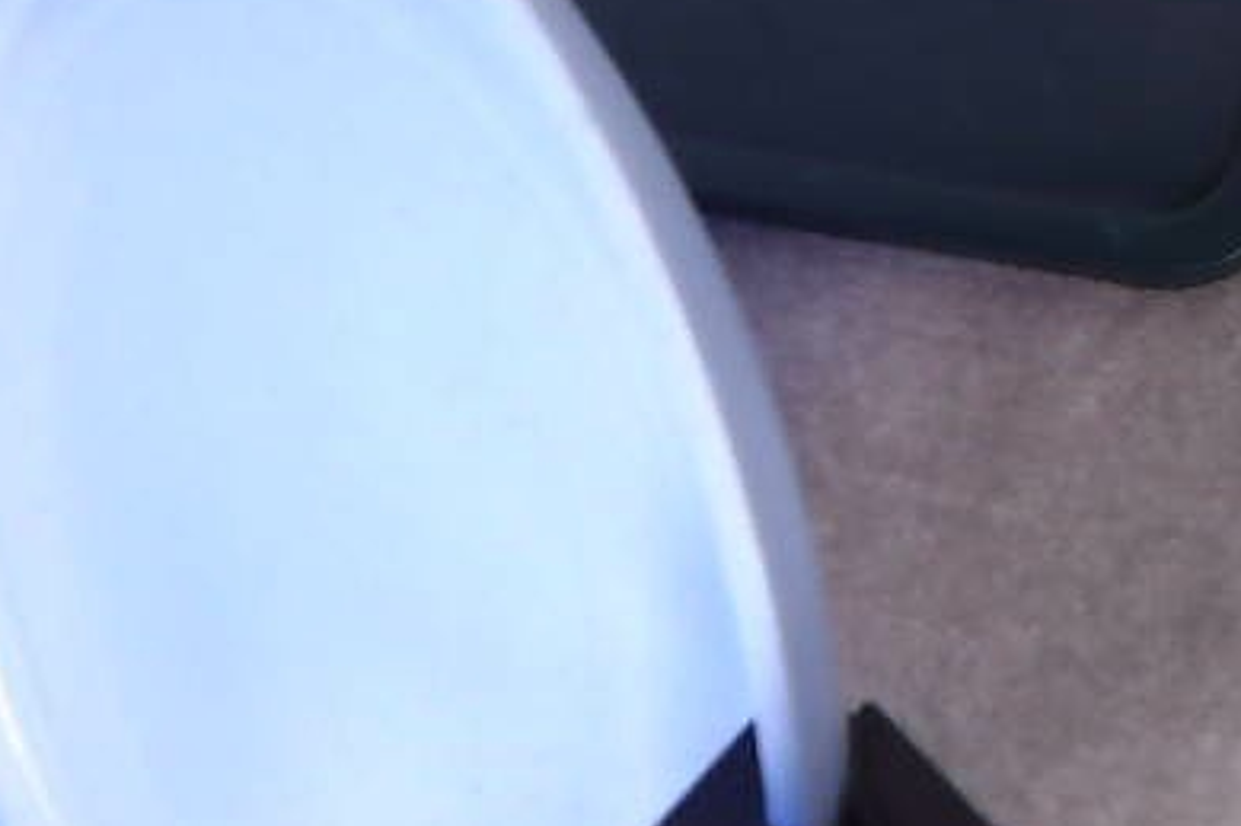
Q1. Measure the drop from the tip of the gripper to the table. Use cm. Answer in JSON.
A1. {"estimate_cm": 14.4}

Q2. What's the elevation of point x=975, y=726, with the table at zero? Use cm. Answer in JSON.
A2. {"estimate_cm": 0.0}

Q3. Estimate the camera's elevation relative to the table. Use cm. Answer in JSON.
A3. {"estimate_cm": 26.6}

